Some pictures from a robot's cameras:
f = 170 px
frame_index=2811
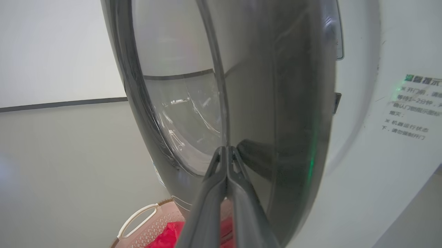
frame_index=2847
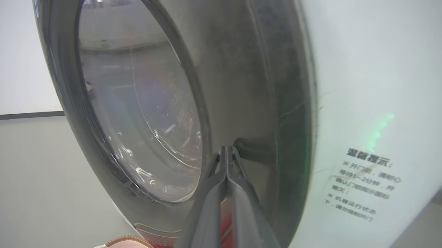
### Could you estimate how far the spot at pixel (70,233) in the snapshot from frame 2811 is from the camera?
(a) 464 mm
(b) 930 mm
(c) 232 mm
(a)

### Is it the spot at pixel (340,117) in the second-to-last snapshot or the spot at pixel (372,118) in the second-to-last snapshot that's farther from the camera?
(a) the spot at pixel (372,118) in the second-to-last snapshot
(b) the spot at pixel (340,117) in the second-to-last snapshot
(b)

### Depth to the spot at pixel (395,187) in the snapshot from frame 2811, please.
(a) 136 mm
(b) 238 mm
(a)

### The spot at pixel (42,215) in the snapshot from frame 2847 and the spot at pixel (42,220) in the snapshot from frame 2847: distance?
21 mm.

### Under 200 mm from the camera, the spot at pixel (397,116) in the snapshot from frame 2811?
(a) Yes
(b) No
(a)

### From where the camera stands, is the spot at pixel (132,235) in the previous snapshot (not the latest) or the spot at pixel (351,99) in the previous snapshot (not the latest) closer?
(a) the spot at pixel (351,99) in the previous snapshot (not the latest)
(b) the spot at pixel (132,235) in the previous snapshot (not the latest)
(a)

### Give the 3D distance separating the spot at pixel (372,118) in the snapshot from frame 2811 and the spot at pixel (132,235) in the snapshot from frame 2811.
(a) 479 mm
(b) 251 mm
(a)

